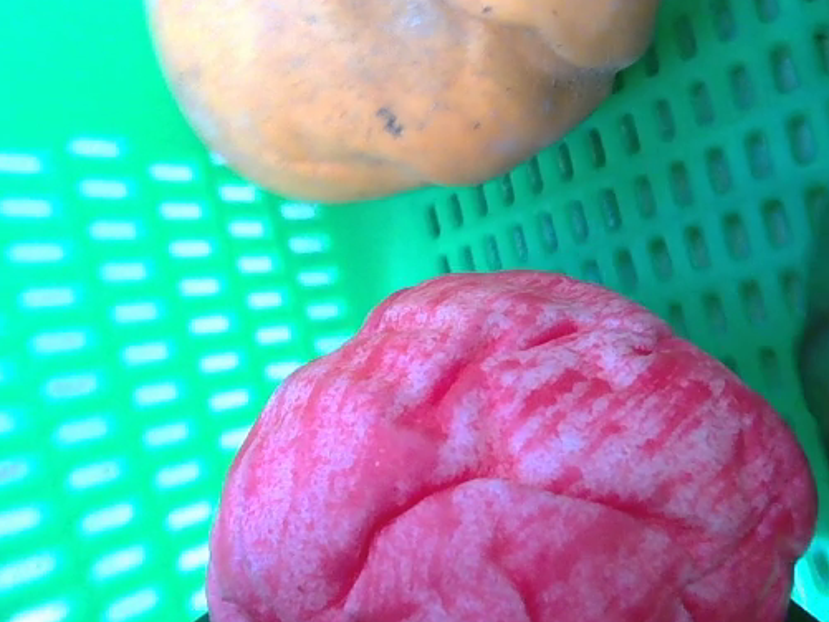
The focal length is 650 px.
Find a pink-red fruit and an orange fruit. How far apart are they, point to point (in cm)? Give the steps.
Pink-red fruit: pixel (513, 535), depth ≈ 6.7 cm
Orange fruit: pixel (381, 71), depth ≈ 7.9 cm
Offset in the image plane ≈ 5.6 cm
Depth offset = 7.9 − 6.7 = 1.2 cm
Distance = √(offset in the image plane² + depth offset²) = √(5.6² + 1.2²) = 5.7 cm
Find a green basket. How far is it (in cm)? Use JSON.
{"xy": [83, 404], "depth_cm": 10.2}
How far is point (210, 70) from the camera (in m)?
0.090
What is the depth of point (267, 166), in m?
0.100
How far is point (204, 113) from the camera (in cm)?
9.7
